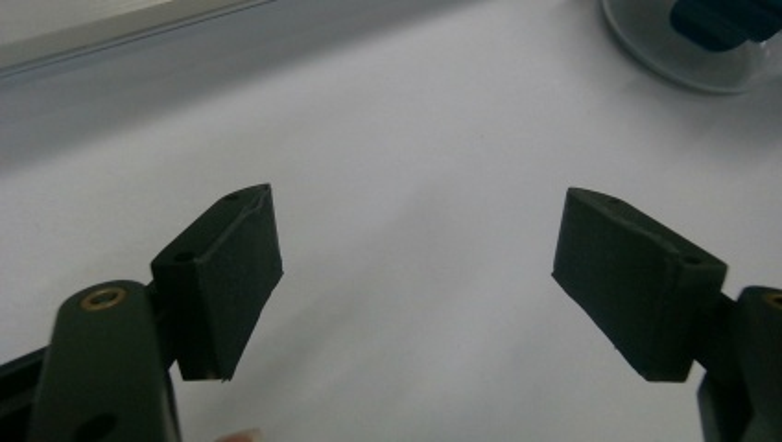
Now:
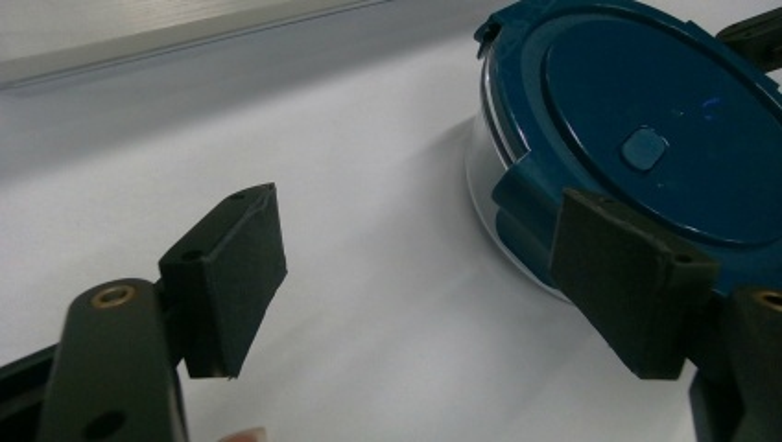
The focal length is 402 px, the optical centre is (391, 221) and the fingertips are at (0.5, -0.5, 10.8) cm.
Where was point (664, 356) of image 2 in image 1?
[672, 358]
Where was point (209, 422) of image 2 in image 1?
[204, 422]
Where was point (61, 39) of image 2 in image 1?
[13, 31]
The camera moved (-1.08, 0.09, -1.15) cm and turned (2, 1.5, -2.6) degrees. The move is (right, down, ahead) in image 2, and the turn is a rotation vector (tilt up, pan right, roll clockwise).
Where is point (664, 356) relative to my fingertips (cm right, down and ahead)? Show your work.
Match in image 1: (672, 358)
Lens distortion: small
Without the rotation = (672, 358) rotated by (-2, -1.5, 2.6) degrees = (653, 384)
Shift in y = 384 - 356 = 28 px
Pixels from centre = 384 - 221 = 163 px
Depth = (focal length * move down - pixels from centre * move ahead) / shift = (402 * 0.09 - 163 * (-1.15)) / 28 = (36.18 - (-187.45)) / 28 = 223.63 / 28 = 8.0 cm
Right of the camera = (x - centre x) * depth / focal length = (664 - 391) * 8.0 / 402 = 5.4 cm
Down from the camera = (y - centre y) * depth / focal length = (356 - 221) * 8.0 / 402 = 2.7 cm
From the fingertips = (right, down, depth) - fingertips = (5.4, 2.7, 8.0) - (0.5, -0.5, 10.8) = (4.9, 3.2, -2.8) cm
Between the fingers? no
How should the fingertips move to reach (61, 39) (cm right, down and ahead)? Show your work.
Match in image 1: (13, 31)
Lens distortion: small
Without the rotation = (13, 31) rotated by (-2, -1.5, 2.6) degrees = (8, 26)
Shift in x = 8 - 61 = -53 px
Pixels from centre = 8 - 391 = -383 px
Depth = (focal length * move right - pixels from centre * move ahead) / shift = (402 * (-1.08) - (-383) * (-1.15)) / (-53) = (-434.16 - 440.45) / (-53) = -874.61 / (-53) = 16.5 cm
Right of the camera: about -13.7 cm
Down from the camera: about -7.6 cm
From the fingertips = (right, down, depth) - fingertips = (-13.7, -7.6, 16.5) - (0.5, -0.5, 10.8) = (-14.2, -7.1, 5.7) cm
Between the fingers? no
